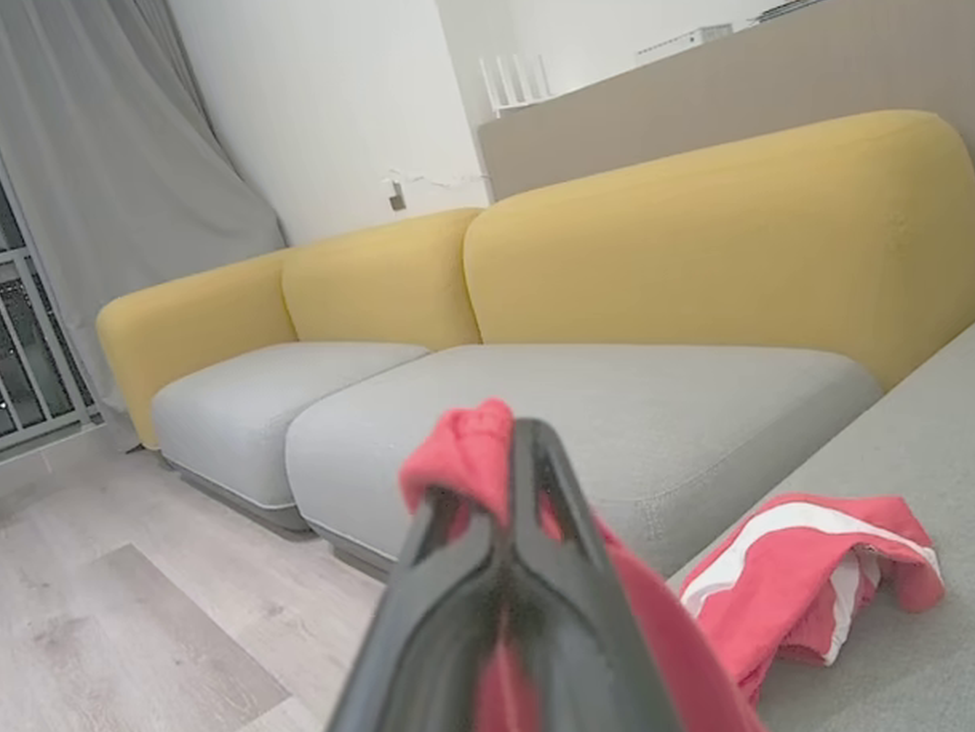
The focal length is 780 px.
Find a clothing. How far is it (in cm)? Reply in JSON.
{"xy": [780, 585], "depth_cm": 51.2}
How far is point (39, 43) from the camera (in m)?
3.144
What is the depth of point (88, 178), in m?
3.301
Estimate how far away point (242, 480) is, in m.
2.050
